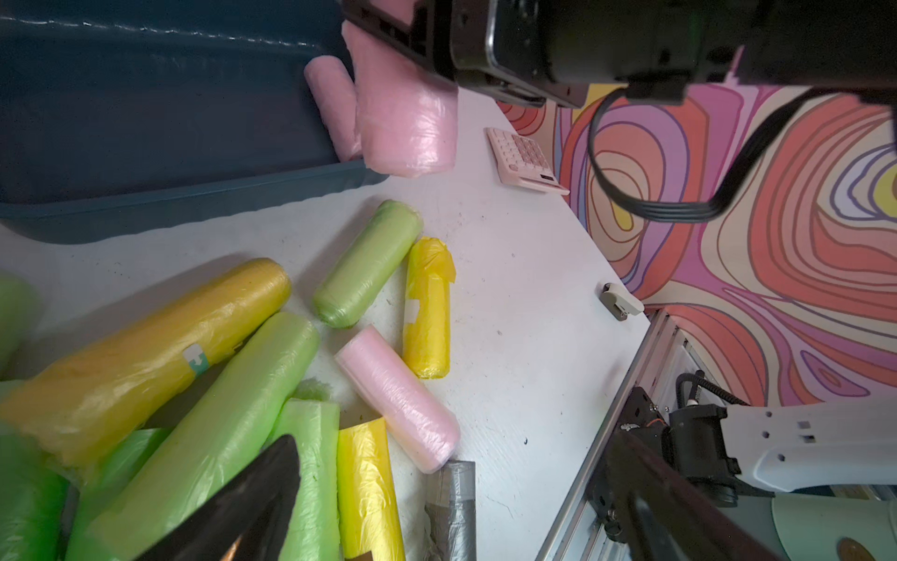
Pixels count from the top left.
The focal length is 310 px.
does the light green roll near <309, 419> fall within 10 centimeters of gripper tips No
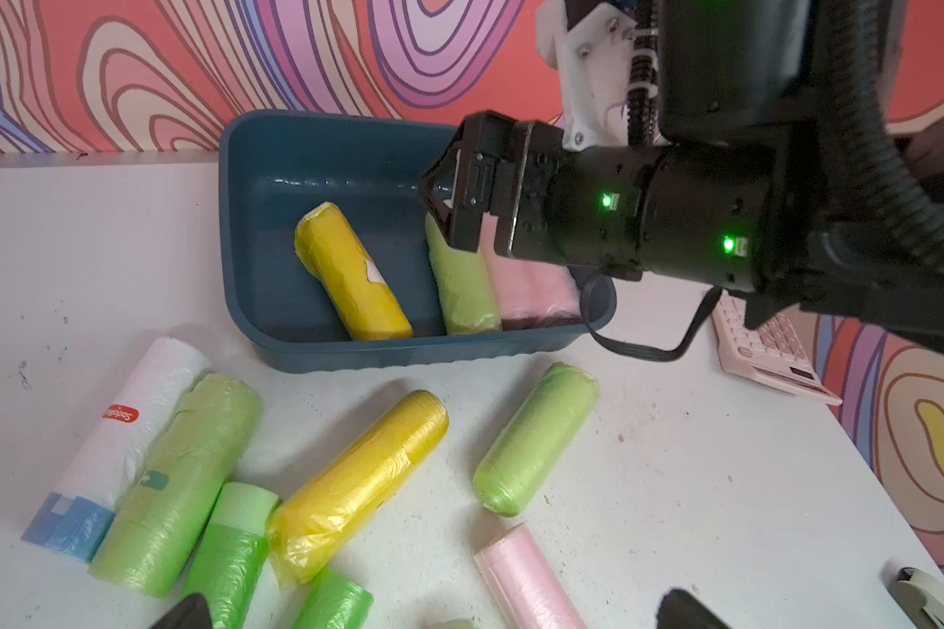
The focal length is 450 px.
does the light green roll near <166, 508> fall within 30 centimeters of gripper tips Yes
